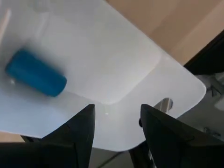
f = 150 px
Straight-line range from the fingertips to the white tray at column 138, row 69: 0.129 m.
